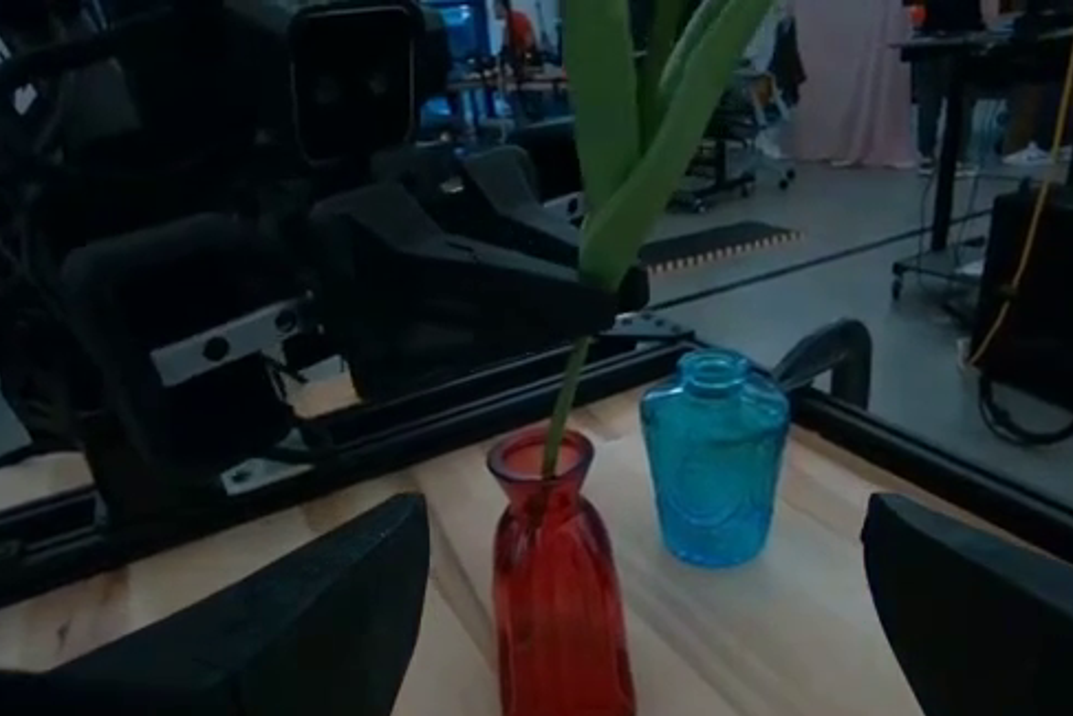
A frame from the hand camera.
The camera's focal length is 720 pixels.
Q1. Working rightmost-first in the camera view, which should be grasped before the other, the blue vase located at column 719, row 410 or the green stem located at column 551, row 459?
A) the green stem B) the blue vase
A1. B)

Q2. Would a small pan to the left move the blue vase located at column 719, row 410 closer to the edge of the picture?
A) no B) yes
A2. B)

